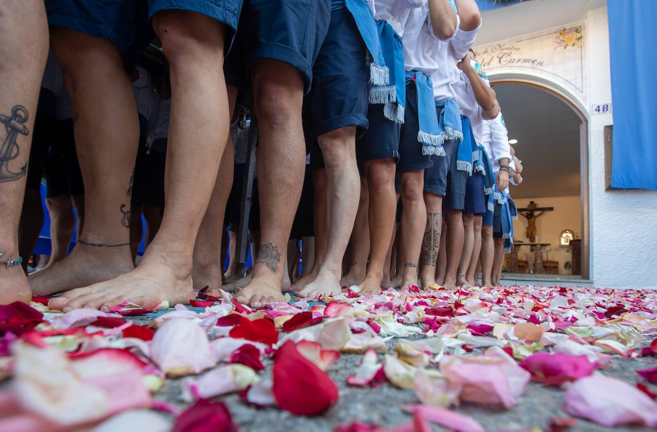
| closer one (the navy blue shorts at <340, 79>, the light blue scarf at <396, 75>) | navy blue shorts |
